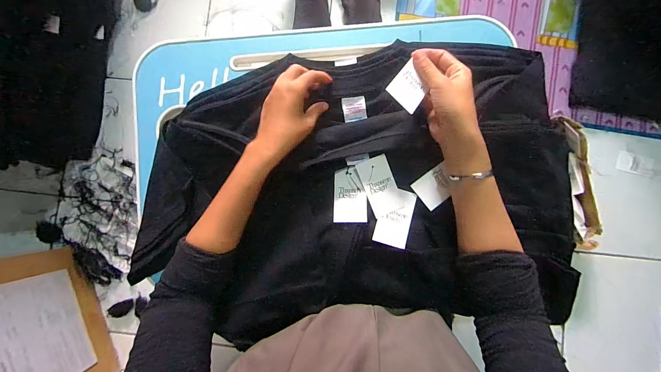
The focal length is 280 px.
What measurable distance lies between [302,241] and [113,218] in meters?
0.56

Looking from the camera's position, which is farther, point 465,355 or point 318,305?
point 318,305

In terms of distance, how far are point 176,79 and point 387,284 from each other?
444 mm

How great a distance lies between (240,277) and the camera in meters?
0.36

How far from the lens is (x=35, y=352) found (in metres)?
0.49

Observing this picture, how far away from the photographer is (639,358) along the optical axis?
63.9 cm

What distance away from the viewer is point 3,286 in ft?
1.54

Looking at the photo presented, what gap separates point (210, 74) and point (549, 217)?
534mm

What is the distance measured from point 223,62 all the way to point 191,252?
291mm

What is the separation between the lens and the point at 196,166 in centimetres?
38.2

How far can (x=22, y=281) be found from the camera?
1.657 feet

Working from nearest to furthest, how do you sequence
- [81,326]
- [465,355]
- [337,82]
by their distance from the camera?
[465,355] → [337,82] → [81,326]

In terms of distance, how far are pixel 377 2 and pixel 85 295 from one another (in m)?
0.93

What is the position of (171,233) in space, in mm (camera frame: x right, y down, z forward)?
(-224, 67, 393)

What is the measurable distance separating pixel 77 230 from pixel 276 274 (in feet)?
1.94

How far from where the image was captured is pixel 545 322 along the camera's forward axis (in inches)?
12.37

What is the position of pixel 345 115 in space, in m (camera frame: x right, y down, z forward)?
(0.022, -0.104, 0.416)

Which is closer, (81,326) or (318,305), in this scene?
(318,305)

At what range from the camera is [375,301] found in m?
0.38

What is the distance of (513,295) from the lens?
0.32 metres

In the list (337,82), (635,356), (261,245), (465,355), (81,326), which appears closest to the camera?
(465,355)

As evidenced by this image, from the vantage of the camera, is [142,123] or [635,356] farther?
[635,356]

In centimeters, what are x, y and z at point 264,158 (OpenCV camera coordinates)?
(-8.1, -3.4, 34.5)
